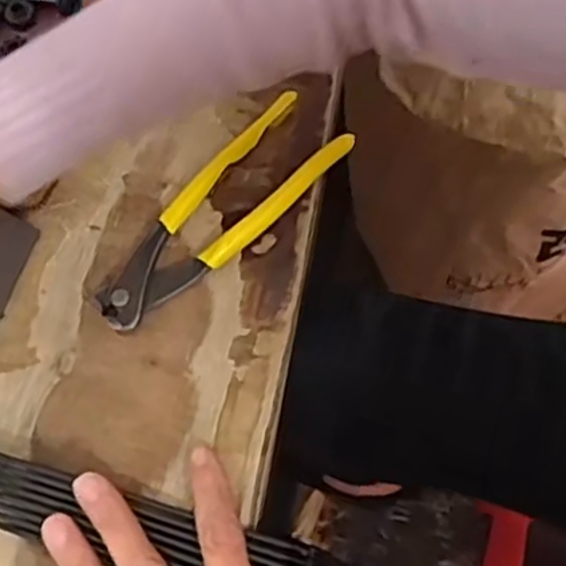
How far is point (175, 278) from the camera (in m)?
0.42
